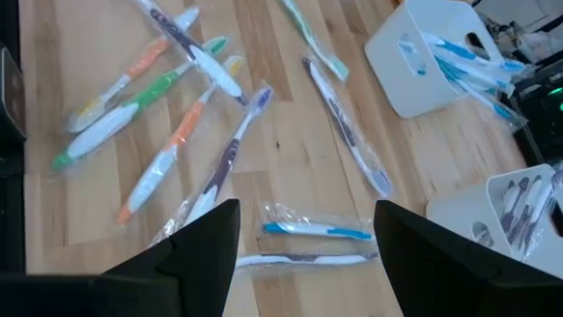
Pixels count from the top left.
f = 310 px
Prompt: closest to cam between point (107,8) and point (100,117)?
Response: Point (100,117) is the nearer one.

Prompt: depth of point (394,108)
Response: It's 42.3cm away.

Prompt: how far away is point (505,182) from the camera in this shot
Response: I'd estimate 38.1cm.

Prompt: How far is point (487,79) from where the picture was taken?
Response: Somewhere near 43.1cm.

